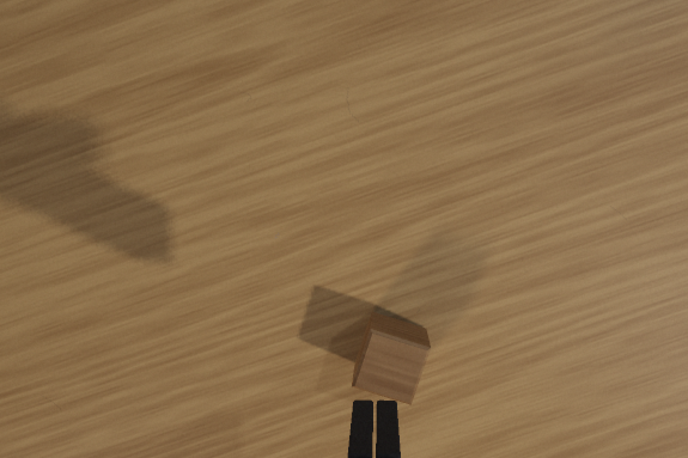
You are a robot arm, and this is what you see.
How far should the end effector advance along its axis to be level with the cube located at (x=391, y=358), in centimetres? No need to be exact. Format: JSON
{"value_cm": 7}
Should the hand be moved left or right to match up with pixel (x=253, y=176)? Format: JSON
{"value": "left"}
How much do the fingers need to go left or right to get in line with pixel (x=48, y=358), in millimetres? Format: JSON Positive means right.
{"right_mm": -171}
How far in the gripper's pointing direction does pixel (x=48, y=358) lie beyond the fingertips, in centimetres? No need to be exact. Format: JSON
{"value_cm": 10}
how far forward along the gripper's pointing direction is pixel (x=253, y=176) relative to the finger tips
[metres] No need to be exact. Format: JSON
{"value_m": 0.10}
